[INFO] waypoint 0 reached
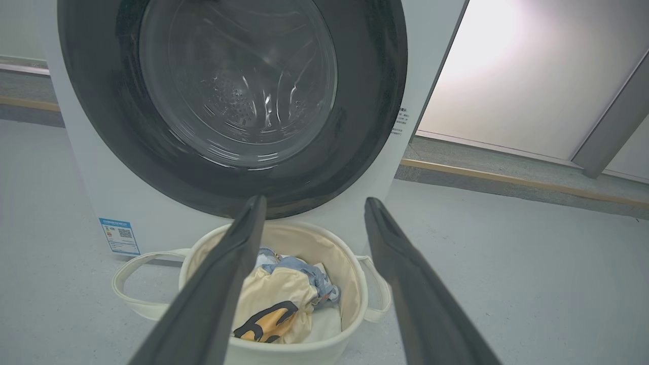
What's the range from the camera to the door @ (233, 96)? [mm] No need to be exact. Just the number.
437
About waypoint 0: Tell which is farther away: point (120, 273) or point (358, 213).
point (358, 213)
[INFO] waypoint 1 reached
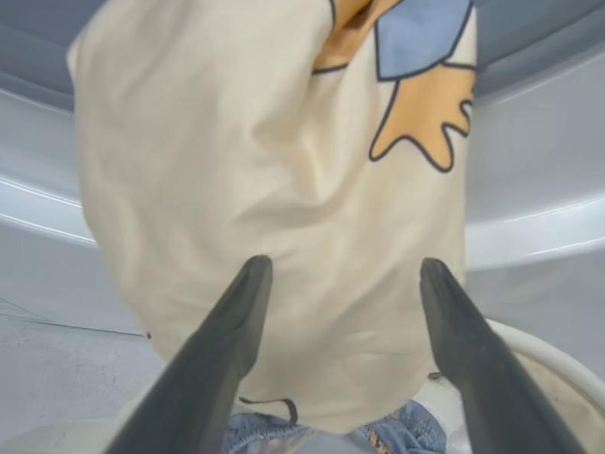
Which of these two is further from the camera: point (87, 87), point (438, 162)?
point (87, 87)
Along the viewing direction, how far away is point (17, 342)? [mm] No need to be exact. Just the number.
428
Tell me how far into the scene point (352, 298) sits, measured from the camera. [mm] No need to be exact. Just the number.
115
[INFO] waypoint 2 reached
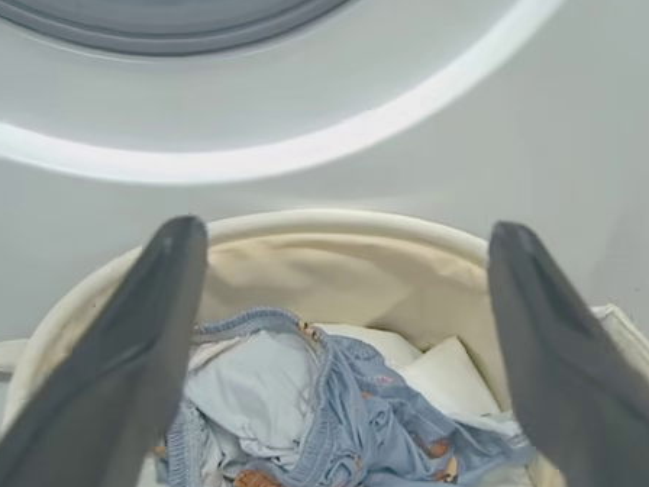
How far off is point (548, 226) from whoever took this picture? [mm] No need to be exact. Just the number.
471
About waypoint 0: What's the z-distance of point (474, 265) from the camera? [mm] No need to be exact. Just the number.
844
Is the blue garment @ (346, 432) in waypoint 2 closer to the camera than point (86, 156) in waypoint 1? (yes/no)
no
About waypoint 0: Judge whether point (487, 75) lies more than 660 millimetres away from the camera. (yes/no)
yes
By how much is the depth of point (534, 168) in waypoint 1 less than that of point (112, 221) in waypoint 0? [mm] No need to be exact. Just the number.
379
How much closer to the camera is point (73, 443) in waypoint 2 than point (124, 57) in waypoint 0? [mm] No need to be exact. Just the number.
278
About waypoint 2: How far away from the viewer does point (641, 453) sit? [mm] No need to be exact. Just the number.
68
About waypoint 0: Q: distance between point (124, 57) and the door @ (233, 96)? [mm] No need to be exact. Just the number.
162
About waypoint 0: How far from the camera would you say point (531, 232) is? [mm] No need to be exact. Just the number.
1078
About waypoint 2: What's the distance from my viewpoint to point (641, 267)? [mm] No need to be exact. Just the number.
732
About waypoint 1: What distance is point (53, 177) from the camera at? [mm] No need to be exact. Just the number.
211
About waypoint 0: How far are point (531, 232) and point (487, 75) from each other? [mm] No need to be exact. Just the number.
892
